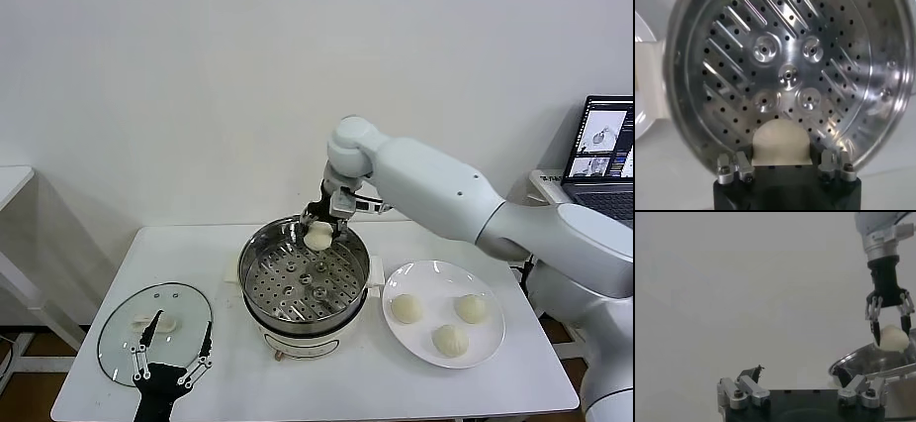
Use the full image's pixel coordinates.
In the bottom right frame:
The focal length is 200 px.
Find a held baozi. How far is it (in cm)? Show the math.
Position in the image: (893, 338)
Edges: (893, 351), (896, 326)
Size in the image = √((896 − 893)² + (351 − 326)²) = 25 px
Physical size ≈ 5.5 cm
Distance = focal length × physical size ÷ size in the image = 200 × 5.5 ÷ 25 = 44.0 cm
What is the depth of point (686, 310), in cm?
64.8
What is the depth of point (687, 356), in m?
0.65
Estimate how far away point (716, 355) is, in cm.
65.9
